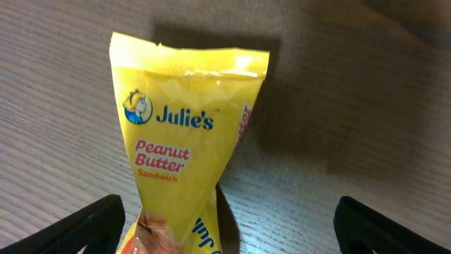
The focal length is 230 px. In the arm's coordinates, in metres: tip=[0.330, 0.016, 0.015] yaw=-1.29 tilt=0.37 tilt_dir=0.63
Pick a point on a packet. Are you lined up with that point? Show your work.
Packet: pixel (187, 89)
Spot straight below the gripper: (232, 186)
Error right in the image: about -0.014 m
Error up in the image: about 0.049 m
Image right, in the arm's axes = (cos(yaw), sin(yaw)) = (cos(-1.29), sin(-1.29)) = (0.277, -0.961)
Image up, in the arm's axes = (-sin(yaw), cos(yaw)) = (0.961, 0.277)
Move = error right * image right + error up * image up = -0.014 * (0.277, -0.961) + 0.049 * (0.961, 0.277) = (0.043, 0.027) m
New position = tip + move = (0.330, 0.016) + (0.043, 0.027) = (0.373, 0.043) m
Distance to move = sqrt(0.043^2 + 0.027^2) = 0.051 m
Lined up (within 0.02 m)? 0.051 >= 0.02, so no
